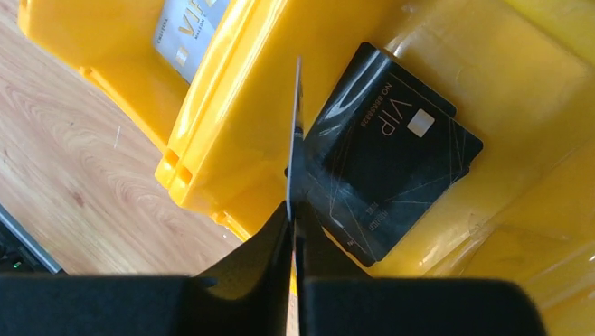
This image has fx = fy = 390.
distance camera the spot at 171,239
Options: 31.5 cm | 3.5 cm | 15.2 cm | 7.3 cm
31.5 cm
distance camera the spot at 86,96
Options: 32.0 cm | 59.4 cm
32.0 cm
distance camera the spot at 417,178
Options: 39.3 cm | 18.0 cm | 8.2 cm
18.0 cm
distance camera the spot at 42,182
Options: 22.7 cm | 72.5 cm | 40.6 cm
40.6 cm
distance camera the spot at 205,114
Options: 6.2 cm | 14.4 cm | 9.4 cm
14.4 cm
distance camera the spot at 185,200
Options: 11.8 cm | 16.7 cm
16.7 cm
